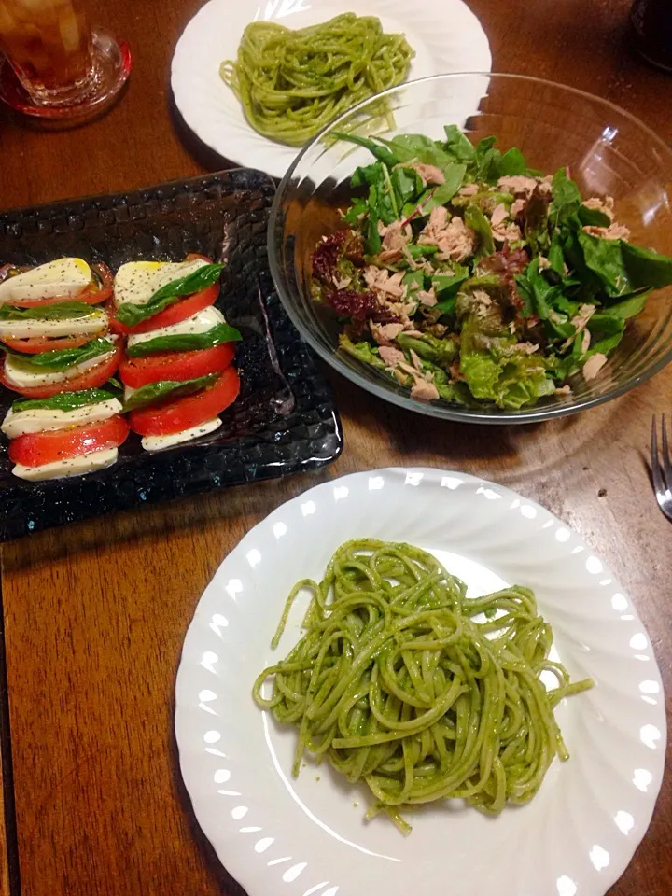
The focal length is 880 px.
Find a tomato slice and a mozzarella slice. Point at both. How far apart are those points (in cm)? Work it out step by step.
Tomato slice: at (67, 442), depth ≈ 49.1 cm
Mozzarella slice: at (68, 466), depth ≈ 48.5 cm
Offset across the image ≈ 1.3 cm
Depth offset = 49.1 - 48.5 = 0.6 cm
Total distance = √(offset across the image² + depth offset²) = √(1.3² + 0.6²) = 1.4 cm
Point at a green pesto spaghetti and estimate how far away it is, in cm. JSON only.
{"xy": [421, 681], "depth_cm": 43.9}
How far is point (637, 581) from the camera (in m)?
0.487
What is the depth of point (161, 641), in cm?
47.3
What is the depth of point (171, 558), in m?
0.494
